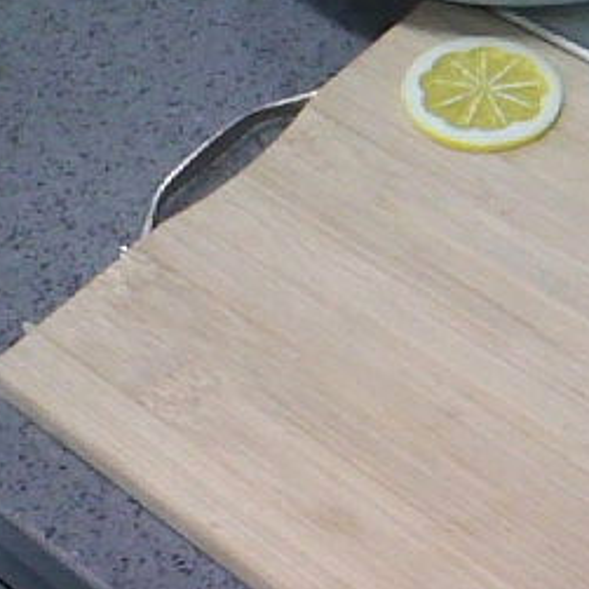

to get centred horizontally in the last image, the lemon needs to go left.
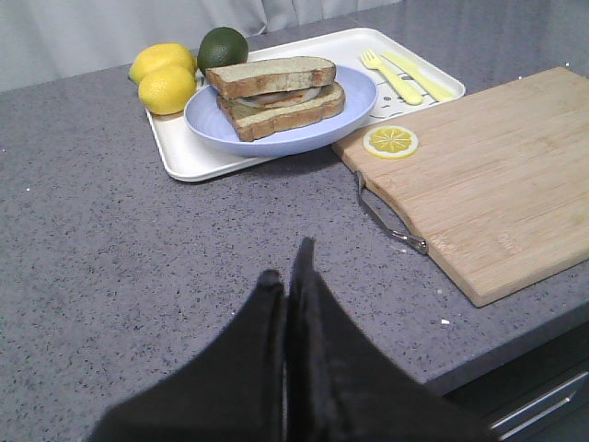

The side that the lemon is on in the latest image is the left.
